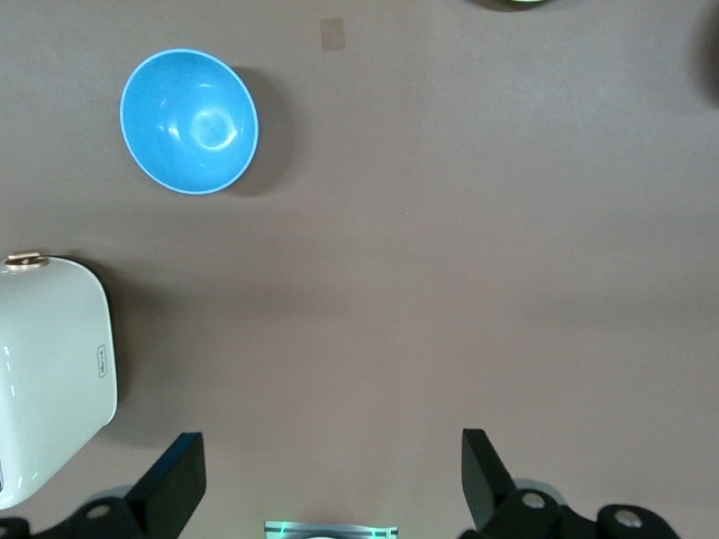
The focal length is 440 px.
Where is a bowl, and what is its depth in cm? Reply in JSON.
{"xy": [188, 112], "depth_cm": 45.8}
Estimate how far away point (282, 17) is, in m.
0.440
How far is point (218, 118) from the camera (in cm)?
46.0
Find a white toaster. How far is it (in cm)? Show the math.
Location: (58, 381)
Opposite edges: (58, 258), (58, 471)
Apparent span = 471 - 258 = 213 px
True span ~ 22.9 cm
Depth = focal length * true span / apparent span = 440 * 22.9 / 213 = 47.3 cm
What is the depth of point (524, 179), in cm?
47.9
